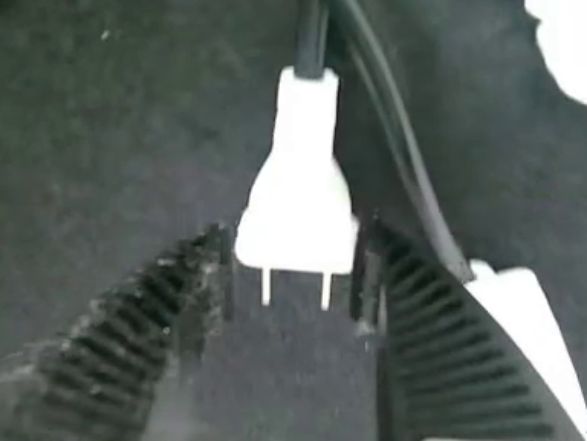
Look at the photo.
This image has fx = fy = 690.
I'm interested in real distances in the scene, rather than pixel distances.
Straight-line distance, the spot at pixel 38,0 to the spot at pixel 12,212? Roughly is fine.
2 in
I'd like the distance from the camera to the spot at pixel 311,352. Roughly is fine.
7 in
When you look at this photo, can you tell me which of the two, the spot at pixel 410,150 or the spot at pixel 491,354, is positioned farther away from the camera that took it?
The spot at pixel 410,150
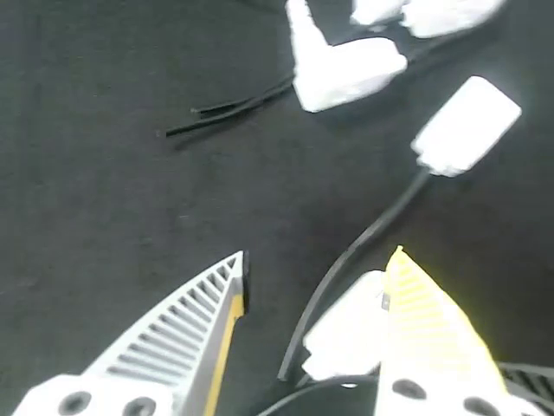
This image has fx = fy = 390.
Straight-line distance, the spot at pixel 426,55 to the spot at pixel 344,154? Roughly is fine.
3 in
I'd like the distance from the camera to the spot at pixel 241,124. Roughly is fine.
9 in
